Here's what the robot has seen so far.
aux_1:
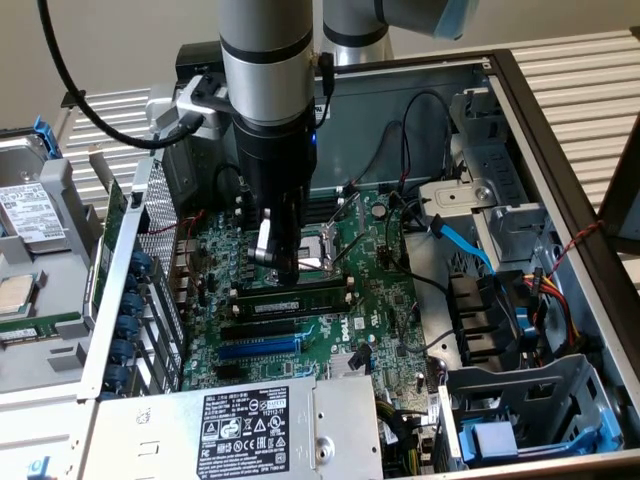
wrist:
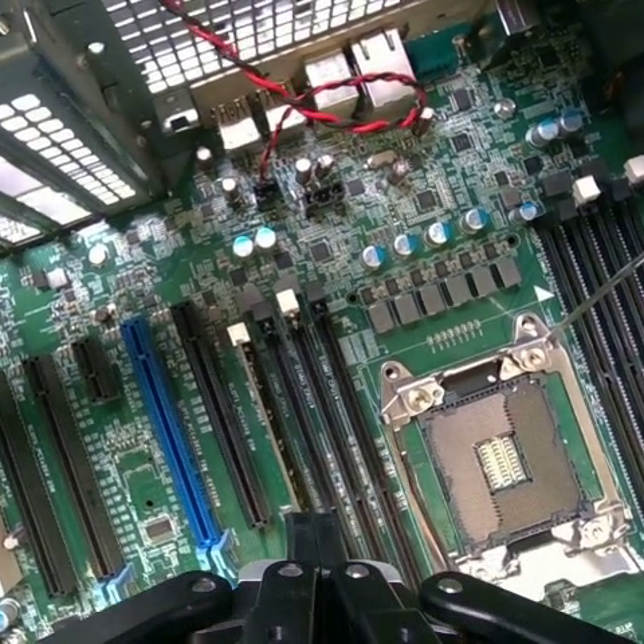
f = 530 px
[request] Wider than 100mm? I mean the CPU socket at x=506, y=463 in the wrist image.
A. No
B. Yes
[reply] A
